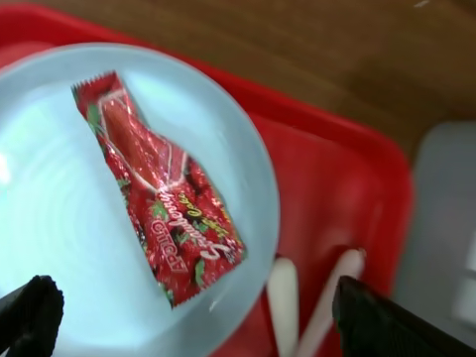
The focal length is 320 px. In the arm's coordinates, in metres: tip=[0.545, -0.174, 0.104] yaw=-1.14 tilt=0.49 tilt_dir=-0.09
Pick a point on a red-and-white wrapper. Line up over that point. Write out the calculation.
Red-and-white wrapper: at (163, 198)
Spot straight below the gripper: (154, 232)
Offset right in the image ≈ 0.005 m
Offset up in the image ≈ 0.019 m
Image right, in the arm's axes = (cos(yaw), sin(yaw)) = (cos(-1.14), sin(-1.14)) = (0.418, -0.909)
Image up, in the arm's axes = (-sin(yaw), cos(yaw)) = (0.909, 0.418)
Move = offset right × image right + offset up × image up = 0.005 × (0.418, -0.909) + 0.019 × (0.909, 0.418) = (0.019, 0.003) m
Target = tip + move = (0.545, -0.174) + (0.019, 0.003) = (0.564, -0.171) m
Distance to move = √(0.019² + 0.003²) = 0.019 m
Lined up to begin with (within 0.02 m)? 0.019 < 0.02, so yes
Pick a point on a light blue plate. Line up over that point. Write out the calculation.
Light blue plate: at (59, 218)
Spot straight below the gripper: (154, 232)
Offset right in the image ≈ -0.053 m
Offset up in the image ≈ 0.007 m
Image right, in the arm's axes = (cos(yaw), sin(yaw)) = (cos(-1.14), sin(-1.14)) = (0.418, -0.909)
Image up, in the arm's axes = (-sin(yaw), cos(yaw)) = (0.909, 0.418)
Move = offset right × image right + offset up × image up = -0.053 × (0.418, -0.909) + 0.007 × (0.909, 0.418) = (-0.016, 0.051) m
Target = tip + move = (0.545, -0.174) + (-0.016, 0.051) = (0.529, -0.123) m
Distance to move = √((-0.016)² + 0.051²) = 0.053 m
Lined up to begin with (within 0.02 m)? 0.053 ≥ 0.02, so no
